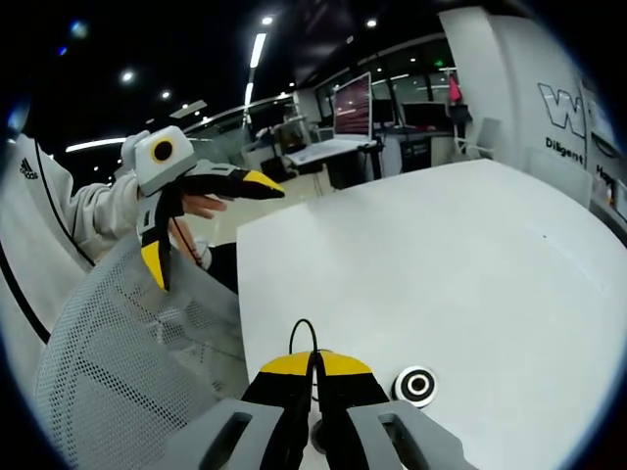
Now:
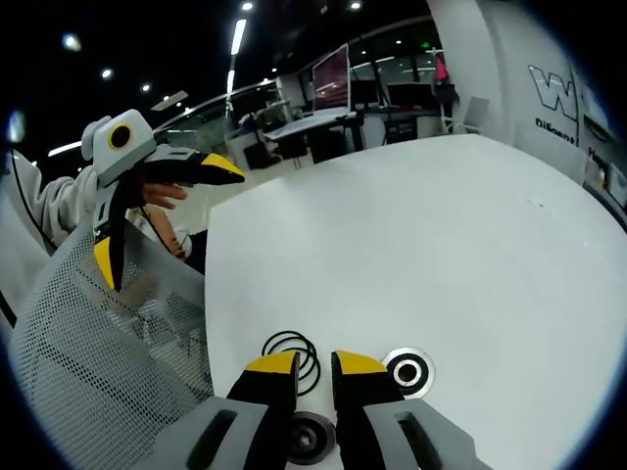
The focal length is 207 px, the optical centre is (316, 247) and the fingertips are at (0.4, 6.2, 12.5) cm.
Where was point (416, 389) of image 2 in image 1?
[423, 398]
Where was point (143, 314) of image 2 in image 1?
[163, 320]
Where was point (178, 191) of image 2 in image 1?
[219, 204]
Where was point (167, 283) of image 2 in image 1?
[188, 292]
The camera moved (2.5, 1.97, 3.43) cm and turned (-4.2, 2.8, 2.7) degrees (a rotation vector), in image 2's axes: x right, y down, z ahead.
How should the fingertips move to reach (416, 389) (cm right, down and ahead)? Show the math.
Match in image 1: (423, 398)
Lens distortion: too large to triangulate
Estimated depth ≈ 10.0 cm
Right of the camera ≈ 6.5 cm
Down from the camera ≈ 9.2 cm
Offset = (right, down, depth) − fingertips = (6.5, 9.2, 10.0) − (0.4, 6.2, 12.5) = (6.1, 3.0, -2.5) cm
If I closed now, would that point be between the fingertips? no
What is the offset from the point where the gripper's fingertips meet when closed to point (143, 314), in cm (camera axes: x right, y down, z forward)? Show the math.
Match in image 1: (163, 320)
Lens distortion: too large to triangulate
Estimated depth ≈ 16.5 cm
Right of the camera ≈ -19.6 cm
Down from the camera ≈ 7.6 cm
Offset = (right, down, depth) − fingertips = (-19.6, 7.6, 16.5) − (0.4, 6.2, 12.5) = (-20.0, 1.4, 4.0) cm
If I closed now, would that point be between the fingertips? no
